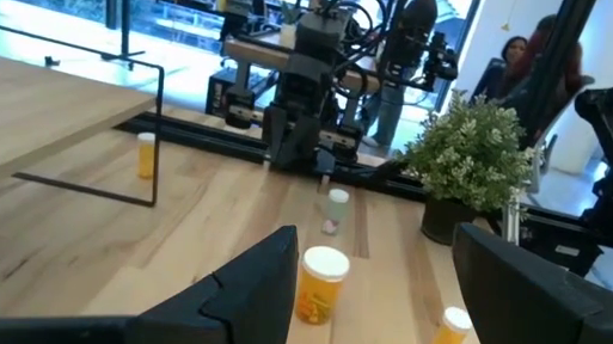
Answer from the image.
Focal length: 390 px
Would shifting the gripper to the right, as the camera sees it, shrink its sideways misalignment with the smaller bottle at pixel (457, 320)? yes
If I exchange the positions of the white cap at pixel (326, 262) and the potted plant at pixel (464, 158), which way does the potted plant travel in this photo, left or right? left
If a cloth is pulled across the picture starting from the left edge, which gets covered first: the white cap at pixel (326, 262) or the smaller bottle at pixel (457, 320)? the white cap
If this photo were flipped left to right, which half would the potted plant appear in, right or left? left
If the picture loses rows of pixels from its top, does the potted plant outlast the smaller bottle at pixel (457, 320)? no
